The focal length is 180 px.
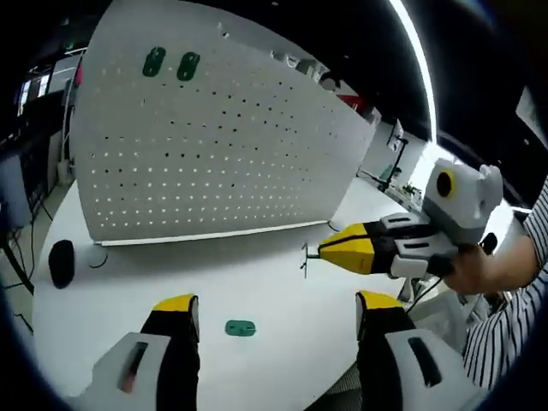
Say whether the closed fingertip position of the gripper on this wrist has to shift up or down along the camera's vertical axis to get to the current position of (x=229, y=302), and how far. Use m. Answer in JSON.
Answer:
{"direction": "down", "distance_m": 0.099}

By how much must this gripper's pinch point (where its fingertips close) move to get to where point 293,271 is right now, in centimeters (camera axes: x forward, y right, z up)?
(25.1, 4.1, -8.0)

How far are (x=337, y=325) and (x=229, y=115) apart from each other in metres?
0.41

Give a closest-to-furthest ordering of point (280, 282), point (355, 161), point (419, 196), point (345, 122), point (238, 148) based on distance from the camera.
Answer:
point (238, 148) < point (280, 282) < point (345, 122) < point (355, 161) < point (419, 196)

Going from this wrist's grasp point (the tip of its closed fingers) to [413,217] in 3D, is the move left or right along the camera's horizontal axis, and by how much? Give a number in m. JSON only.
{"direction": "right", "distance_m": 0.149}

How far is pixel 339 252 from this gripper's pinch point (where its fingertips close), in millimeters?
60

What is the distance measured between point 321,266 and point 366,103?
494.8cm

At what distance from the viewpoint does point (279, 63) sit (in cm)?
23.0

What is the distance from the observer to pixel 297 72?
0.26m

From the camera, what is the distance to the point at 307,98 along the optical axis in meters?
0.30

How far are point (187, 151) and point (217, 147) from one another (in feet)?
0.16

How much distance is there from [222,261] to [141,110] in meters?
0.30

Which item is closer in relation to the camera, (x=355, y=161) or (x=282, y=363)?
(x=282, y=363)

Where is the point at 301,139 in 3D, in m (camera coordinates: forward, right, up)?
(0.358, 0.055, 0.151)

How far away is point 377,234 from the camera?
14.9cm

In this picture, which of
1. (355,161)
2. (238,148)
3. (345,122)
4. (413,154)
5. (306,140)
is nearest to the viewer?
(238,148)

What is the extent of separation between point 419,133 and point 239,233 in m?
5.73

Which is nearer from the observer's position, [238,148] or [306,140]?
[238,148]

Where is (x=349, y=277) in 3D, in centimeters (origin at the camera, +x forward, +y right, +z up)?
(41.1, 18.8, -16.9)

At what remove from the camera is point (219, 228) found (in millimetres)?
379

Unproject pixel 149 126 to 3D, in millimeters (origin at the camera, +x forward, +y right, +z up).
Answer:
(190, -178, 120)

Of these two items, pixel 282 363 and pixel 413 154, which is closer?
pixel 282 363

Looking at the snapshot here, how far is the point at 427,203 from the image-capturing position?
14.2 centimetres

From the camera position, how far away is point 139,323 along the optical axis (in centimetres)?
16.6

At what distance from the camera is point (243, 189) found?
1.167 ft

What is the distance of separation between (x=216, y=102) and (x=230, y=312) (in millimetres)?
325

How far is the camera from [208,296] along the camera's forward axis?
0.848 feet
